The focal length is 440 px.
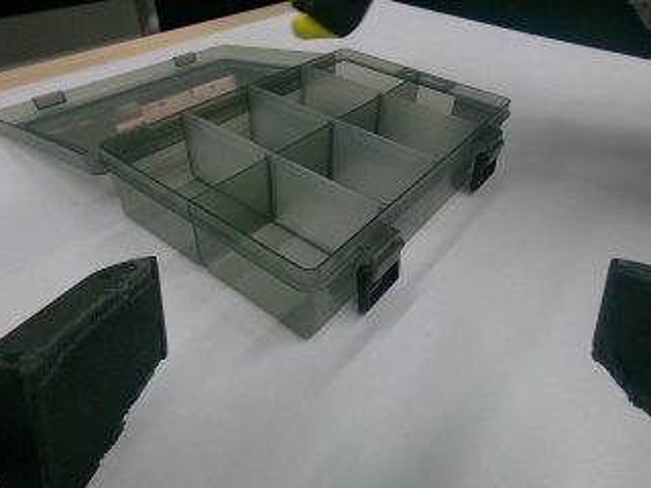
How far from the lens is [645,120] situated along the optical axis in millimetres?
350

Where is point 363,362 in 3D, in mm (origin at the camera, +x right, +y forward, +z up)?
(15, 172, -46)

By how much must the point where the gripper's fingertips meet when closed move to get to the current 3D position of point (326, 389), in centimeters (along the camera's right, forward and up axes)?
(-1.3, 5.0, -4.7)

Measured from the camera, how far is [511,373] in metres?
0.170

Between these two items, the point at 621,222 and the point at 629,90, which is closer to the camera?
the point at 621,222

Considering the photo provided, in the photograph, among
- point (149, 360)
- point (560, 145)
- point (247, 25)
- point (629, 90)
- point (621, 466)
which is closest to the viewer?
point (149, 360)

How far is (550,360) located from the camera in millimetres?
175

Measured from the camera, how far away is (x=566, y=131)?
12.93 inches

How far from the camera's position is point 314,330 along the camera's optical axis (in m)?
0.179

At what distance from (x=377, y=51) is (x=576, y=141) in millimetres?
213

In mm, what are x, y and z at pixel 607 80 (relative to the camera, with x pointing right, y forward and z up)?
(271, 412, 157)

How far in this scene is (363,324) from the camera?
0.609 ft

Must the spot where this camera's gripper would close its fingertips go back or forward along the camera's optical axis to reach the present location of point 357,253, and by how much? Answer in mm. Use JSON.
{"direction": "forward", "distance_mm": 56}

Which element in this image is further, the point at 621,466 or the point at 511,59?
the point at 511,59

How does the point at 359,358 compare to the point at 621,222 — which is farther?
the point at 621,222

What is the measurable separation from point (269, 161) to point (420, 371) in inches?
4.51

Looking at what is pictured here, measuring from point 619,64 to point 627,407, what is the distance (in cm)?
43.1

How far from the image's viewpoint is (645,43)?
483 millimetres

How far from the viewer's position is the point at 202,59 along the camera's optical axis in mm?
390

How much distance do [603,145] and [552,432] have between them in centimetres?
24.6

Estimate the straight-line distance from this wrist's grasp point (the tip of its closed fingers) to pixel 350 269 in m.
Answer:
0.061

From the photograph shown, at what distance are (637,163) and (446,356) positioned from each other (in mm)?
231

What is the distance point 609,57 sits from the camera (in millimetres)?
465

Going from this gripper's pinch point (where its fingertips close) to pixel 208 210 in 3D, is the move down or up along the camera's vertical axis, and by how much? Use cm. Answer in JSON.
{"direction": "up", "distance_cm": 2.1}

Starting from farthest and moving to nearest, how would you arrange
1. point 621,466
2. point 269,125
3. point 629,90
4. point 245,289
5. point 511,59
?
point 511,59
point 629,90
point 269,125
point 245,289
point 621,466

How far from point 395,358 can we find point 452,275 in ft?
0.189

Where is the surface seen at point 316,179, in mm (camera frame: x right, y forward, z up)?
(-4, 197, 29)
